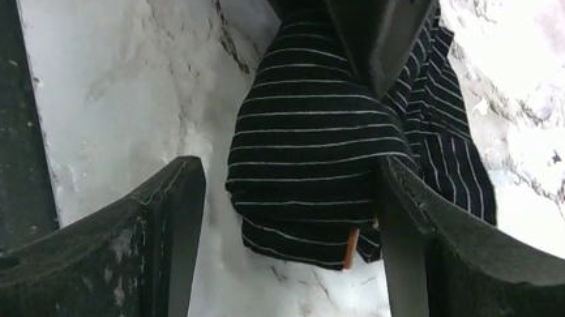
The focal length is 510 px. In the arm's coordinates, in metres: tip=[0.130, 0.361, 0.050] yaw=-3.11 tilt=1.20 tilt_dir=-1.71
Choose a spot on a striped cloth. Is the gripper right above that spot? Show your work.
Striped cloth: pixel (312, 135)
Where the gripper would land: (289, 169)
Gap right in the picture ≈ 0.006 m
Gap up in the picture ≈ 0.010 m
Picture right, in the arm's axes = (cos(yaw), sin(yaw)) = (cos(-3.11), sin(-3.11)) = (-1.000, -0.032)
Picture up, in the arm's axes = (-sin(yaw), cos(yaw)) = (0.032, -1.000)
Move = gap right × picture right + gap up × picture up = 0.006 × (-1.000, -0.032) + 0.010 × (0.032, -1.000) = (-0.006, -0.010) m
Goal = tip + move = (0.130, 0.361) + (-0.006, -0.010) = (0.124, 0.351) m
Length of the move = √((-0.006)² + (-0.010)²) = 0.012 m
Lined up (within 0.02 m)? 0.012 < 0.02, so yes
